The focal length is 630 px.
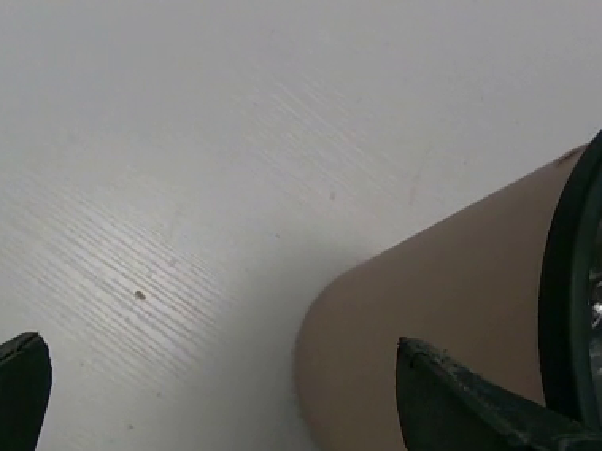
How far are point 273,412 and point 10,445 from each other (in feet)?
0.94

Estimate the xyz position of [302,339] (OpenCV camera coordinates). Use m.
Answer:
(0.001, 0.073, 0.400)

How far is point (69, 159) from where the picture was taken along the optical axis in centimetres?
37.9

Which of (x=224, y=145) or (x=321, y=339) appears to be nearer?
(x=321, y=339)

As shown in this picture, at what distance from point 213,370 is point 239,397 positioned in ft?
0.08

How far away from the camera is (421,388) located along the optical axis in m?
0.13

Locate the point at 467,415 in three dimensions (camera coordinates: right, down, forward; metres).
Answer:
(0.027, 0.031, 0.101)

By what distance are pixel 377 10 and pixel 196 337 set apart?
0.29 m

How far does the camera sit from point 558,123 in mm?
546

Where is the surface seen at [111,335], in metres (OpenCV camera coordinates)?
(-0.114, 0.066, 0.363)

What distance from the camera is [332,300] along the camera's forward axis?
0.38 metres

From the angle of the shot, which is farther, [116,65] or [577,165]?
[116,65]

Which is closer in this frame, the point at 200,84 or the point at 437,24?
the point at 200,84

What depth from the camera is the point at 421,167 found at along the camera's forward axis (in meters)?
0.48

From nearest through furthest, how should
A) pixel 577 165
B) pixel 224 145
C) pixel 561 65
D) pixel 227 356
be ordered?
pixel 577 165 → pixel 227 356 → pixel 224 145 → pixel 561 65

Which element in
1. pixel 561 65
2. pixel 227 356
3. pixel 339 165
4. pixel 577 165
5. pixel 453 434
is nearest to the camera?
pixel 453 434

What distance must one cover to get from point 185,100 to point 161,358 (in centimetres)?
17.1

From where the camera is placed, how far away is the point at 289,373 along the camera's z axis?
0.40 m

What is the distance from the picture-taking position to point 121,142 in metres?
0.40

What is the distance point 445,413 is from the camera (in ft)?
0.37

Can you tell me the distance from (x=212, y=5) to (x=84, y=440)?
0.992 feet

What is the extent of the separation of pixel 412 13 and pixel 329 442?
0.34m

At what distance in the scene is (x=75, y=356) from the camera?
0.35 meters
